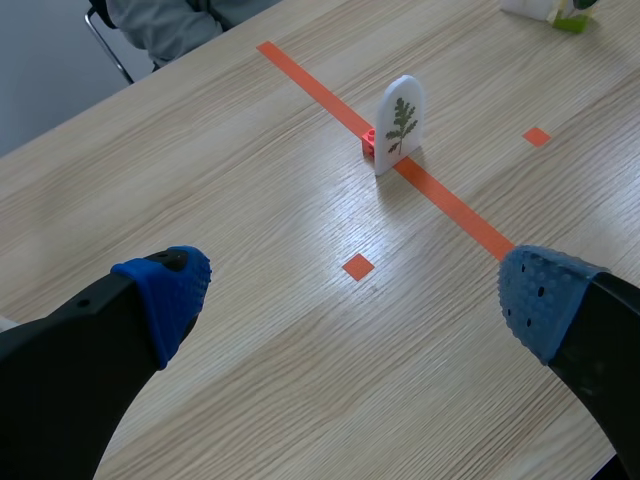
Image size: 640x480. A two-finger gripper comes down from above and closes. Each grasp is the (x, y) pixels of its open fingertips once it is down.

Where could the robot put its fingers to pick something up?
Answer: [[365, 136], [433, 88]]

